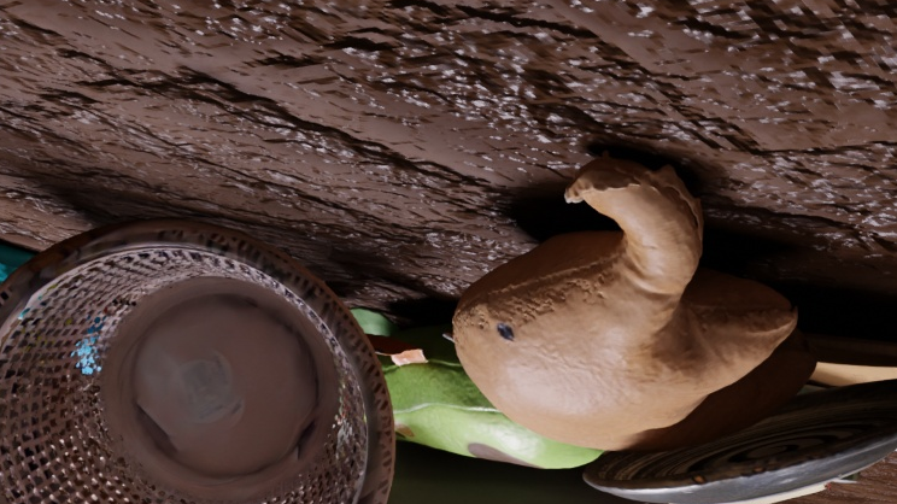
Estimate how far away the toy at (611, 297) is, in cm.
44.3
